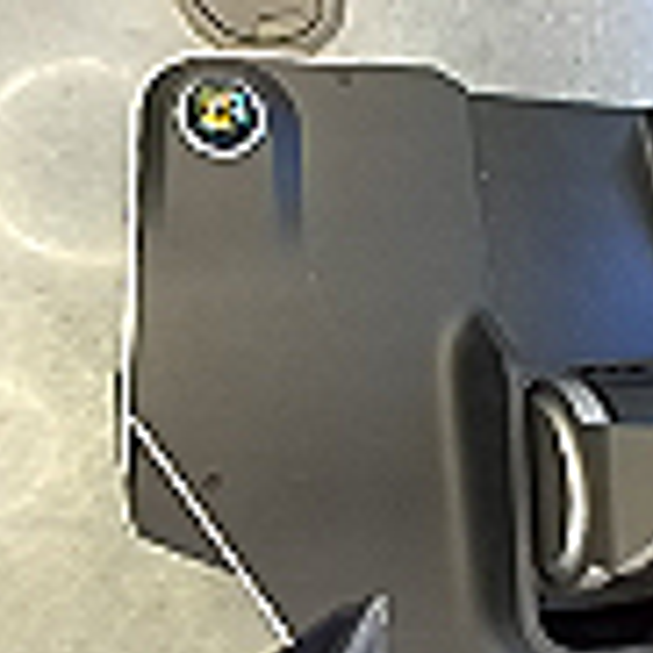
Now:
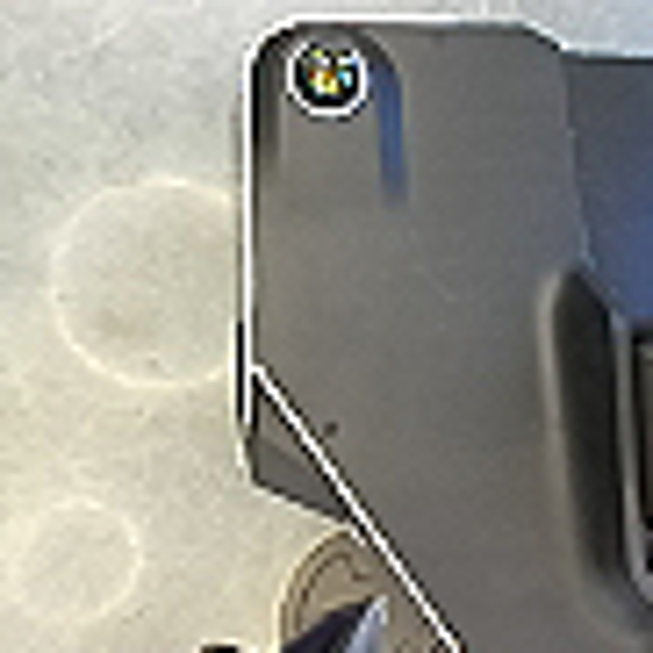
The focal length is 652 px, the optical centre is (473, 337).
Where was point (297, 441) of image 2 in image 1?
[176, 495]
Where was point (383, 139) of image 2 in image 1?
[281, 181]
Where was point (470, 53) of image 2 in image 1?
[373, 94]
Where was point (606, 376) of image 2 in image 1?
[501, 426]
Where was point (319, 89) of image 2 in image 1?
[211, 127]
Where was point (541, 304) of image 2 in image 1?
[441, 351]
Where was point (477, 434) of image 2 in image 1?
[370, 485]
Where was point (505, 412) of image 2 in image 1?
[401, 462]
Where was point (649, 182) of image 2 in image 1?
[556, 225]
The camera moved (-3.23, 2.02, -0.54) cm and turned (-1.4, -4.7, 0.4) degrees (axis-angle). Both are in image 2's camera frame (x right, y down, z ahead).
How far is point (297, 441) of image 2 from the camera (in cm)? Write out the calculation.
In image 1: (176, 495)
Lens distortion: small
Without the rotation = (176, 495) rotated by (1.4, 4.7, -0.4) degrees = (241, 475)
Shift in x = 241 - 297 = -56 px
Pixels from centre = 241 - 473 = -232 px
Depth = (focal length · move right - pixels from centre · move ahead) / shift = (652 · (-3.23) - (-232) · (-0.54)) / (-56) = (-2105.96 - 125.28) / (-56) = -2231.24 / (-56) = 39.8 cm
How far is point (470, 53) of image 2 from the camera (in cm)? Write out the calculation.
In image 1: (373, 94)
Lens distortion: small
Without the rotation = (373, 94) rotated by (1.4, 4.7, -0.4) degrees = (425, 79)
Shift in x = 425 - 470 = -45 px
Pixels from centre = 425 - 473 = -48 px
Depth = (focal length · move right - pixels from centre · move ahead) / shift = (652 · (-3.23) - (-48) · (-0.54)) / (-45) = (-2105.96 - 25.92) / (-45) = -2131.88 / (-45) = 47.4 cm
